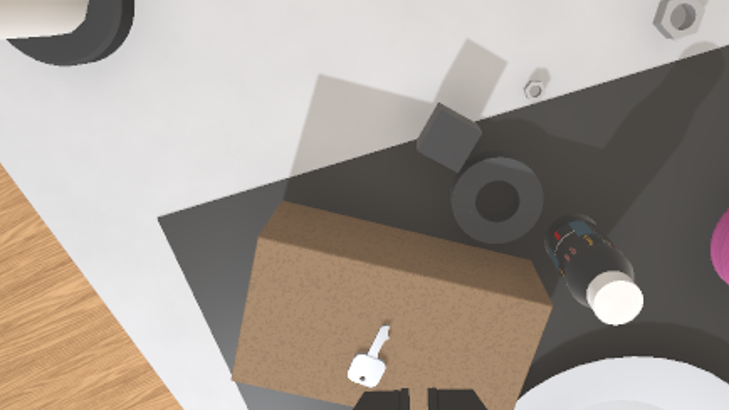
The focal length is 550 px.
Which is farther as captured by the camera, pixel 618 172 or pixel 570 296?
pixel 570 296

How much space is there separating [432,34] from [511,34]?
2.15 inches

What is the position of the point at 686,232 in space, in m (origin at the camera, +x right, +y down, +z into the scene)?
(0.248, 0.022, 0.404)

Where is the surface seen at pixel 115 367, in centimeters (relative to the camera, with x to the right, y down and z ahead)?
(-67.5, 44.0, 156.6)

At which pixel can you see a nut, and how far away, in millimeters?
[540,94], 373 millimeters

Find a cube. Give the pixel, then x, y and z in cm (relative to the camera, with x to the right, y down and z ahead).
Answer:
(449, 138), at (5.7, -4.5, 36.2)

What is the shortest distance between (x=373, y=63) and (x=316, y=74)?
41mm

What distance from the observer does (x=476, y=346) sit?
0.369 m

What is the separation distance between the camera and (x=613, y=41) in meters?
0.363

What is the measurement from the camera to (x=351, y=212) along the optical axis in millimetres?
420

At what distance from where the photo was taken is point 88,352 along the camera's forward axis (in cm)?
155.6

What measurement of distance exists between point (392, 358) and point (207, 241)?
17.1cm

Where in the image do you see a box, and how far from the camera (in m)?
[398, 284], 0.358 m

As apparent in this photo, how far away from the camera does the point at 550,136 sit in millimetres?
388

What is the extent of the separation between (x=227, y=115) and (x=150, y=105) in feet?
0.182

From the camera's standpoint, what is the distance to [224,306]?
45.6cm

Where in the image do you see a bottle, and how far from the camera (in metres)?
[593, 268], 0.336 metres

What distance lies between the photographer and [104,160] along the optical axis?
0.422 m

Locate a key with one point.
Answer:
(370, 362)

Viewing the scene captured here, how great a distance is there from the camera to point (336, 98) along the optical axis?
0.392 metres
